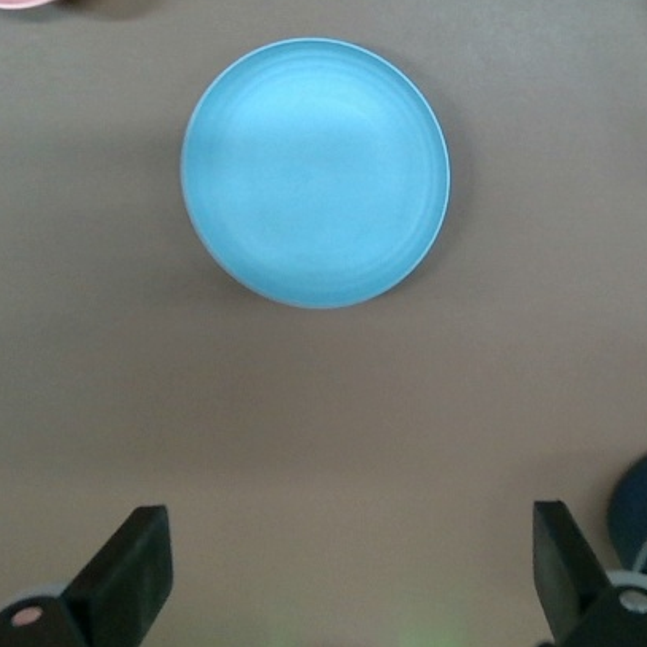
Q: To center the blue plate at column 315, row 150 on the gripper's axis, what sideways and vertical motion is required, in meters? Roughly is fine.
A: It's 0.05 meters to the left and 0.13 meters up in the gripper's frame.
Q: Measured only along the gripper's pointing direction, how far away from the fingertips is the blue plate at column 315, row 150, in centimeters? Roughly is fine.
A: Close to 32 centimeters.
